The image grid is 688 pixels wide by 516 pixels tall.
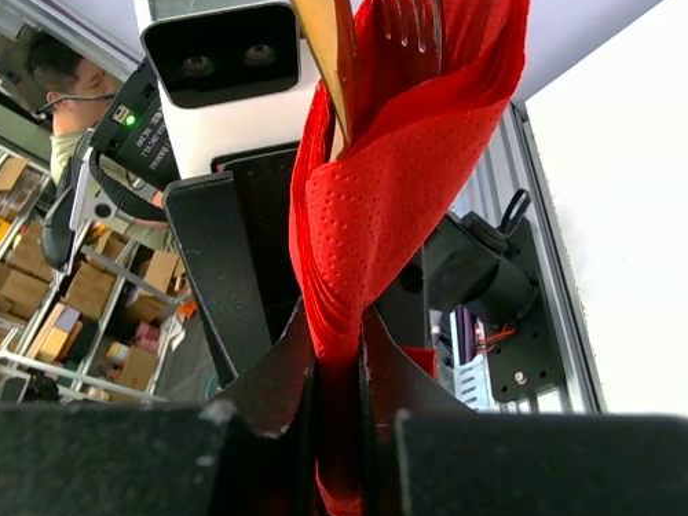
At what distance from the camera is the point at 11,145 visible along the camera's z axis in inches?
157.26

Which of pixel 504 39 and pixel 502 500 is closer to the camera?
pixel 502 500

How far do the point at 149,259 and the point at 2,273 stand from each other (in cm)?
98.0

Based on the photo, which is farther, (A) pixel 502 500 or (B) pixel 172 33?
(B) pixel 172 33

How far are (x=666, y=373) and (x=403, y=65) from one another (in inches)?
15.30

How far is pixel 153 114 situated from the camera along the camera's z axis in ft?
0.735

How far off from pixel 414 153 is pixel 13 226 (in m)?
4.292

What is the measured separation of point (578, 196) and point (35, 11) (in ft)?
2.178

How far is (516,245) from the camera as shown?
1.843ft

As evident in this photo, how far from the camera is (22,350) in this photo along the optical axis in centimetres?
342.9

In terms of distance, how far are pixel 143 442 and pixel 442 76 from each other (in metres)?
0.086

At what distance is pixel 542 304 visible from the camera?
502 millimetres

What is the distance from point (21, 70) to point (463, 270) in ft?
1.997

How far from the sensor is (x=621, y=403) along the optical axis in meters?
0.409

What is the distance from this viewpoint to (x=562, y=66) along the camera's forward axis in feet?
2.239

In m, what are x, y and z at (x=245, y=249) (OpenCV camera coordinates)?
(-0.029, -0.002, 0.159)

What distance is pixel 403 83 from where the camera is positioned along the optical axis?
0.100 meters

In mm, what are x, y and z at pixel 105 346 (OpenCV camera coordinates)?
(-1668, 615, 3779)

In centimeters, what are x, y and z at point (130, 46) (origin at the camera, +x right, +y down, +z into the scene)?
(-28.1, -27.8, 69.9)

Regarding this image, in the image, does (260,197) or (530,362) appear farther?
(530,362)

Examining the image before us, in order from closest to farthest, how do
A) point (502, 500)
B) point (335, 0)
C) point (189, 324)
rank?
point (502, 500), point (335, 0), point (189, 324)

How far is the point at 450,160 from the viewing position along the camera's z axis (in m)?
0.101

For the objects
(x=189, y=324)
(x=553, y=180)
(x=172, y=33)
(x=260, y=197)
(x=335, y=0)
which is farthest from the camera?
(x=189, y=324)
